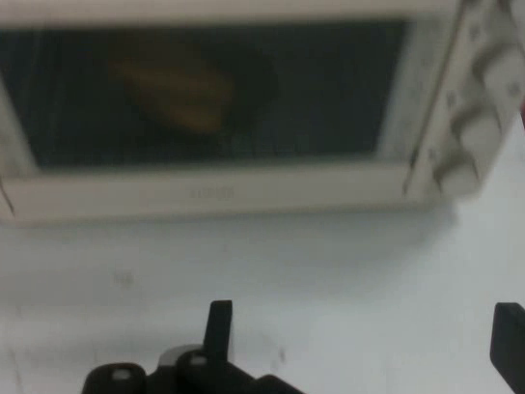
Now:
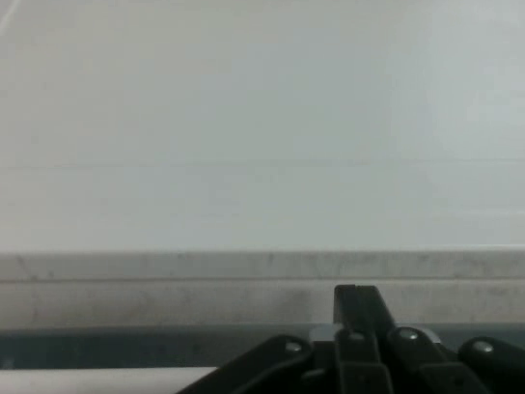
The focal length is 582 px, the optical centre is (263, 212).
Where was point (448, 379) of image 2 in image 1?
on the gripper
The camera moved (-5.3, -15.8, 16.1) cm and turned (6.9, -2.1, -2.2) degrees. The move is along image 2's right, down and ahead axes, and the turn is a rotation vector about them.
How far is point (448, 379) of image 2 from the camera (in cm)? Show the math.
Same point in image 1: it moves with the camera, so can't triangulate
Estimated depth ≈ 11.4 cm
